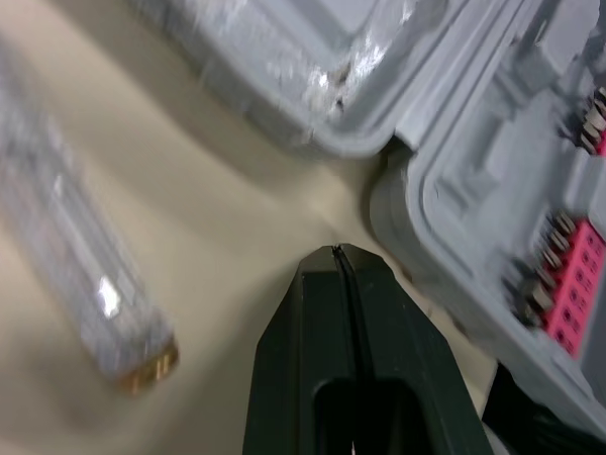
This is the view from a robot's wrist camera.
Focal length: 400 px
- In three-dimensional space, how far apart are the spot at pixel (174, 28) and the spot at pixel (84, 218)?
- 0.046 m
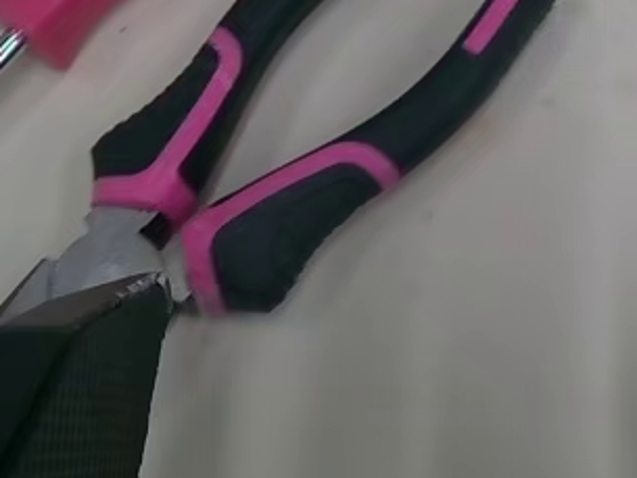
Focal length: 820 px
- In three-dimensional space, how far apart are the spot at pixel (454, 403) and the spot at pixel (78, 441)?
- 0.096 m
